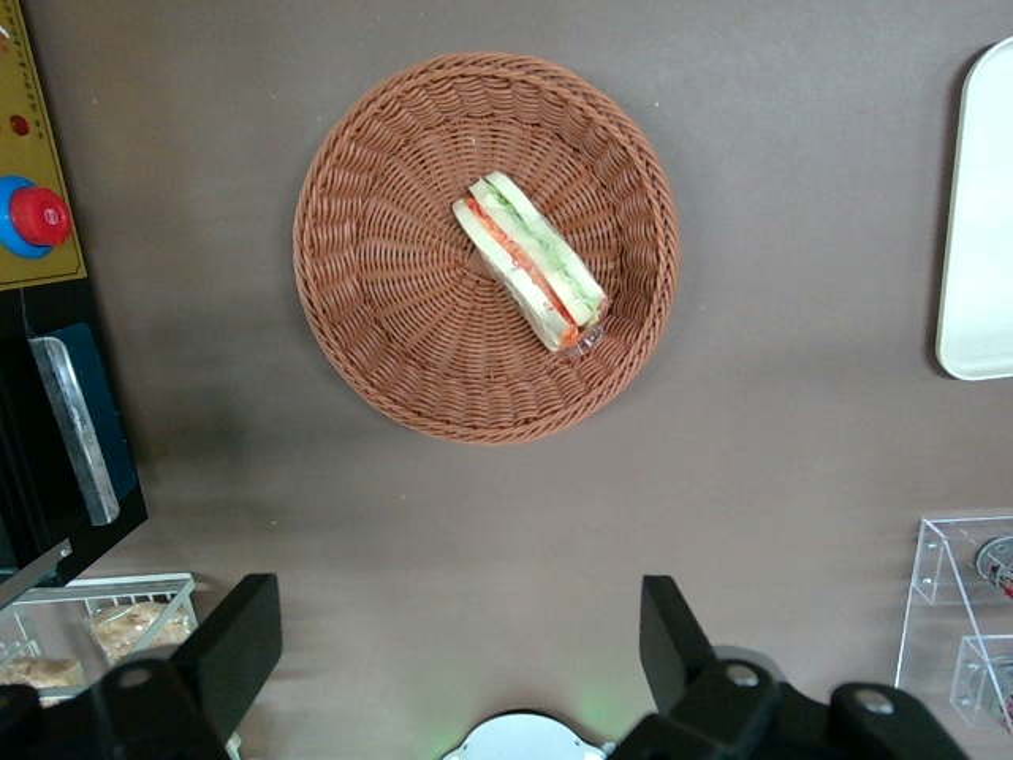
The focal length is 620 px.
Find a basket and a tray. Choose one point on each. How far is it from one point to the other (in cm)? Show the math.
Basket: at (363, 315), depth ≈ 52.5 cm
Tray: at (982, 220), depth ≈ 48.8 cm
Difference in the image plane ≈ 50.8 cm
Depth difference = 52.5 - 48.8 = 3.7 cm
Straight-line distance = √(difference in the image plane² + depth difference²) = √(50.8² + 3.7²) = 50.9 cm
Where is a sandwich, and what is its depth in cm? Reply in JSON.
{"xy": [532, 262], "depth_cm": 43.1}
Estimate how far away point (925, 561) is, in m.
0.600
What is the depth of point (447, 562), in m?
0.619
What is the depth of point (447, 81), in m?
0.436
